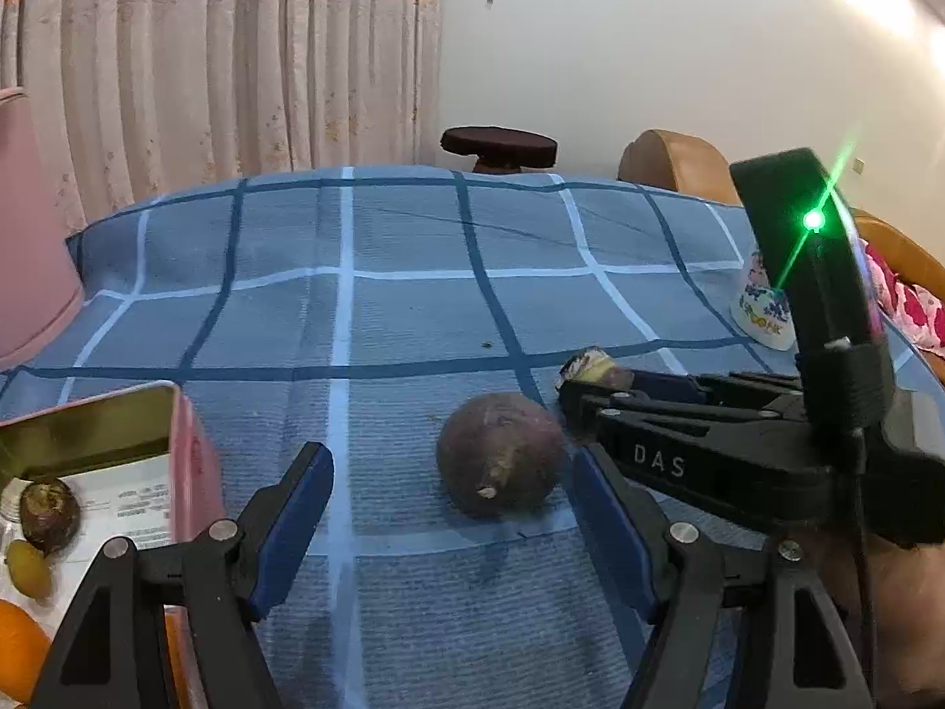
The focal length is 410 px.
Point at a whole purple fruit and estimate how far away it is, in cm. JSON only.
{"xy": [499, 455], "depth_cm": 13.5}
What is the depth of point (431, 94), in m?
2.09
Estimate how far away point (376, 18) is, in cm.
145.6
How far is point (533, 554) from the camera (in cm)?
14.5
